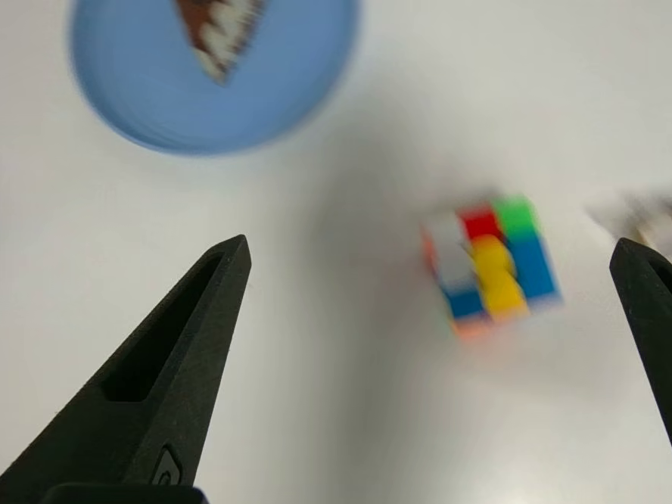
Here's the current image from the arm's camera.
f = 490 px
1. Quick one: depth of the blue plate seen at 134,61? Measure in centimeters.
around 35.4cm
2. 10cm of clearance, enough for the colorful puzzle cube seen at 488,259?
yes
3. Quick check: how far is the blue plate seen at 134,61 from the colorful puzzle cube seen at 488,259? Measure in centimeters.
around 29.6cm
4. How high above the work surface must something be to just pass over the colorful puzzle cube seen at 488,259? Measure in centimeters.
around 5.8cm
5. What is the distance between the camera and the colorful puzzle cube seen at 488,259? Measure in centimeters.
around 25.1cm
